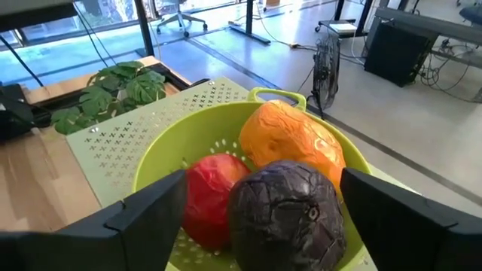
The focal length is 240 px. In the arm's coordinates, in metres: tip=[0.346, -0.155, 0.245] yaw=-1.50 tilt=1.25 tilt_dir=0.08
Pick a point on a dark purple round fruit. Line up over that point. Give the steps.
Dark purple round fruit: pixel (286, 214)
Where the gripper would land: (269, 182)
Offset right in the picture ≈ 0.006 m
Offset up in the picture ≈ -0.015 m
Picture right, in the arm's axes = (cos(yaw), sin(yaw)) = (cos(-1.50), sin(-1.50)) = (0.071, -0.997)
Picture up, in the arm's axes = (-sin(yaw), cos(yaw)) = (0.997, 0.071)
Move = offset right * picture right + offset up * picture up = 0.006 * (0.071, -0.997) + (-0.015) * (0.997, 0.071) = (-0.015, -0.007) m
Target = tip + move = (0.346, -0.155) + (-0.015, -0.007) = (0.331, -0.162) m
Distance to move = sqrt((-0.015)^2 + (-0.007)^2) = 0.017 m
Already lined up (within 0.02 m)? 0.017 < 0.02, so yes
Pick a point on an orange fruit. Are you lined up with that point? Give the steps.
Orange fruit: pixel (294, 139)
Where the gripper would land: (269, 182)
Offset right in the picture ≈ 0.021 m
Offset up in the picture ≈ 0.050 m
Picture right, in the arm's axes = (cos(yaw), sin(yaw)) = (cos(-1.50), sin(-1.50)) = (0.071, -0.997)
Picture up, in the arm's axes = (-sin(yaw), cos(yaw)) = (0.997, 0.071)
Move = offset right * picture right + offset up * picture up = 0.021 * (0.071, -0.997) + 0.050 * (0.997, 0.071) = (0.051, -0.017) m
Target = tip + move = (0.346, -0.155) + (0.051, -0.017) = (0.397, -0.172) m
Distance to move = sqrt(0.051^2 + (-0.017)^2) = 0.054 m
Lined up (within 0.02 m)? 0.054 >= 0.02, so no
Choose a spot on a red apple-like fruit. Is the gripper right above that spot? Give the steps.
Red apple-like fruit: pixel (207, 199)
Where the gripper would land: (269, 182)
Offset right in the picture ≈ -0.034 m
Offset up in the picture ≈ 0.015 m, ignoring height (the point only appears below the landing spot because of the viewpoint)
Picture right, in the arm's axes = (cos(yaw), sin(yaw)) = (cos(-1.50), sin(-1.50)) = (0.071, -0.997)
Picture up, in the arm's axes = (-sin(yaw), cos(yaw)) = (0.997, 0.071)
Move = offset right * picture right + offset up * picture up = -0.034 * (0.071, -0.997) + 0.015 * (0.997, 0.071) = (0.013, 0.035) m
Target = tip + move = (0.346, -0.155) + (0.013, 0.035) = (0.359, -0.120) m
Distance to move = sqrt(0.013^2 + 0.035^2) = 0.037 m
Lined up (within 0.02 m)? 0.037 >= 0.02, so no
